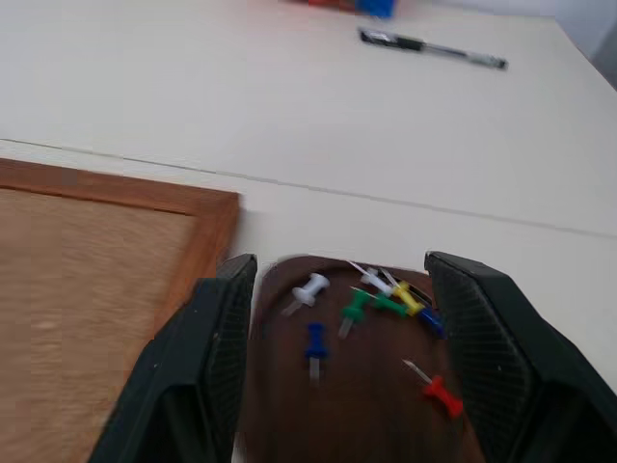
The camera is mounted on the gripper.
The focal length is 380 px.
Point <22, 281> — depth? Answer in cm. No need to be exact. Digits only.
15
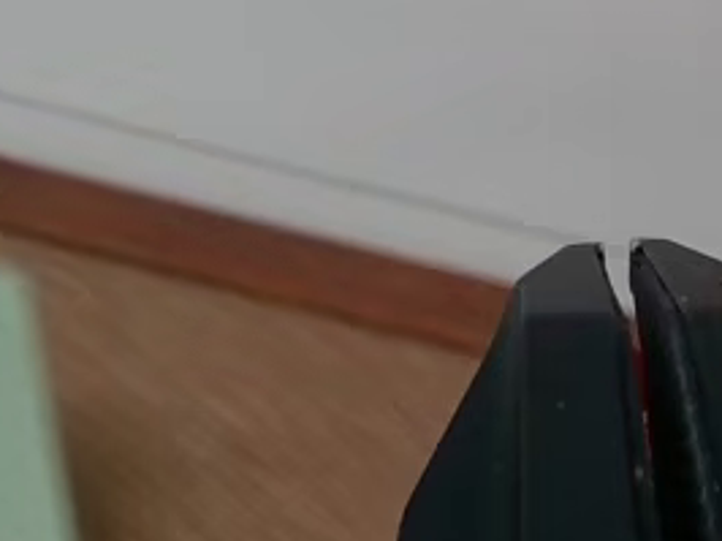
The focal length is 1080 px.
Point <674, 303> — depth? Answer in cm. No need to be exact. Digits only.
8
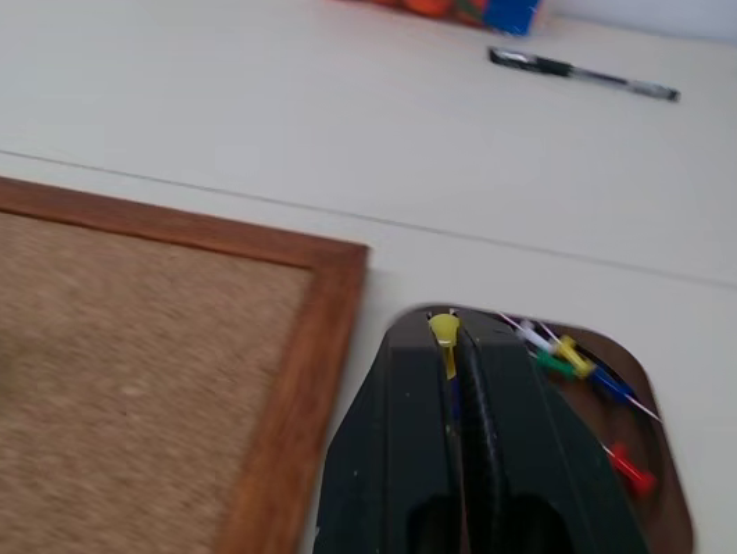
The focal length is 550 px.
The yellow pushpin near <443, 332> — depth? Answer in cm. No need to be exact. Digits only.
9
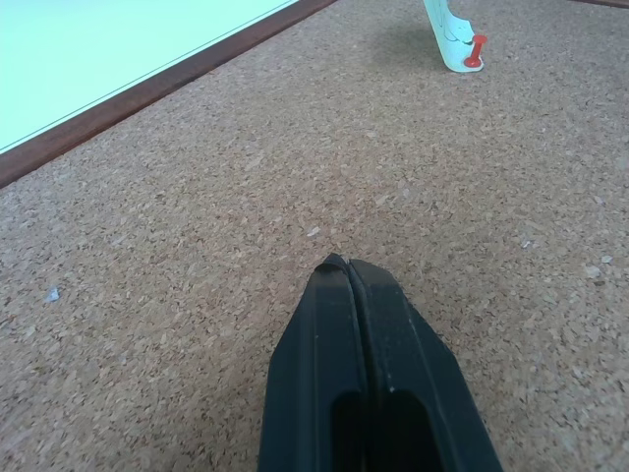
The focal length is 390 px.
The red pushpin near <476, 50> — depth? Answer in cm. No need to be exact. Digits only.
17
